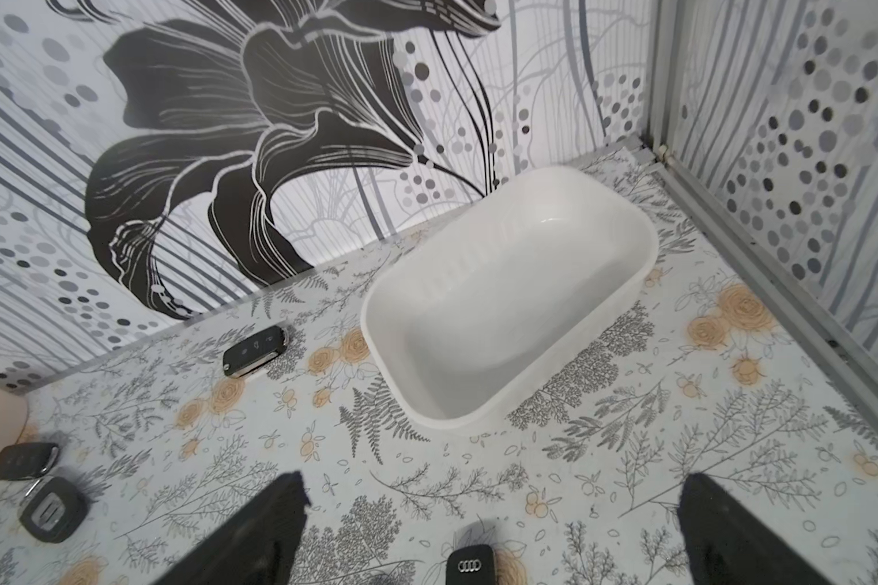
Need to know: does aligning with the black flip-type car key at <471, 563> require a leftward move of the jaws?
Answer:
Yes
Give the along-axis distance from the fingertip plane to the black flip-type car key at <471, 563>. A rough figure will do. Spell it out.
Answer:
Eighty-seven millimetres
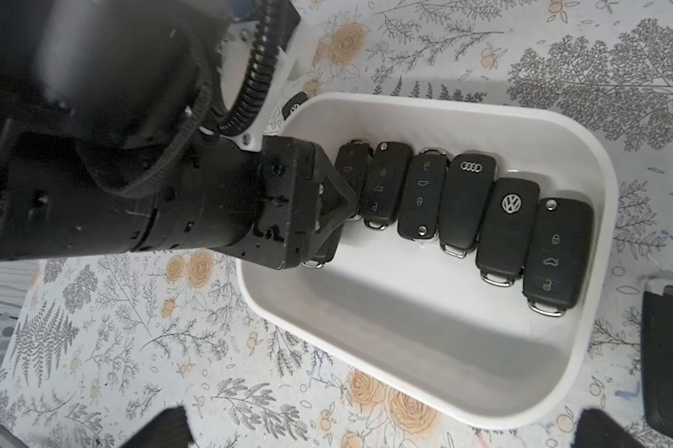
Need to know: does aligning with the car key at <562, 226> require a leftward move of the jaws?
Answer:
No
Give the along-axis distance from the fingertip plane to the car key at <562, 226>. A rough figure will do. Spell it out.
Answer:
One hundred fifty-five millimetres
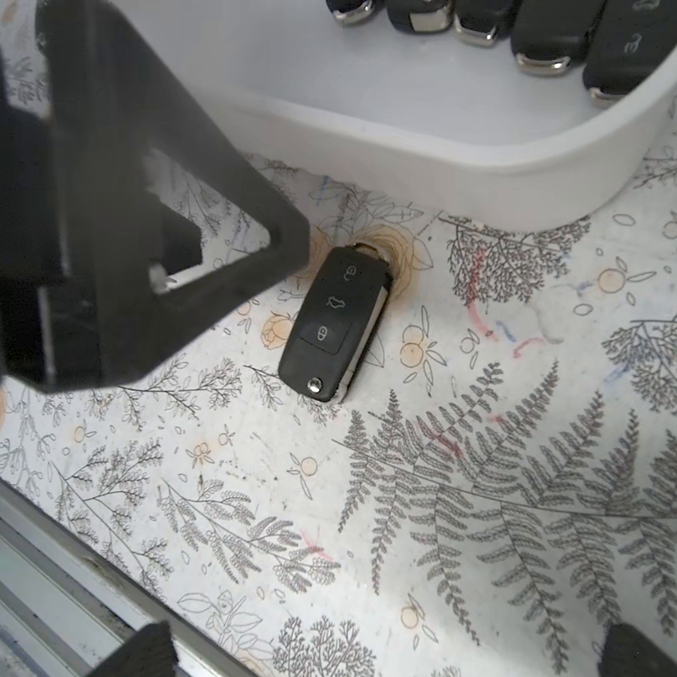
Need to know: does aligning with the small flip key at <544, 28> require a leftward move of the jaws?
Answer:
No
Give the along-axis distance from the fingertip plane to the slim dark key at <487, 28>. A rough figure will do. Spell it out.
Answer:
One hundred sixty-nine millimetres
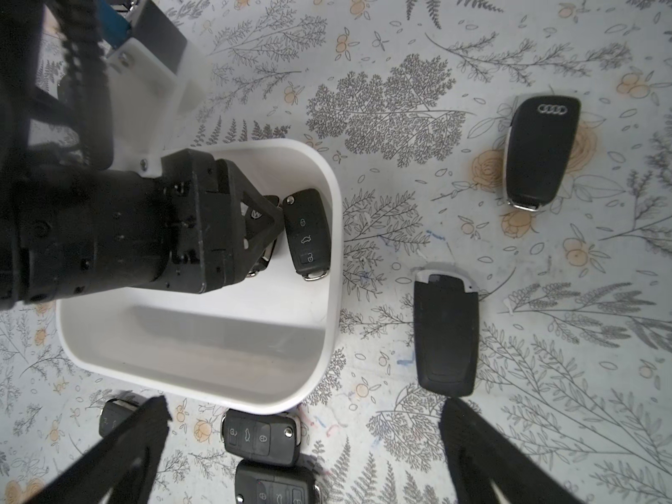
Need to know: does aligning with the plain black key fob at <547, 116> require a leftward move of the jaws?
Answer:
No
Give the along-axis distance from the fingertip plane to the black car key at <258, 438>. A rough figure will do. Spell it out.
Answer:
Seventy-three millimetres
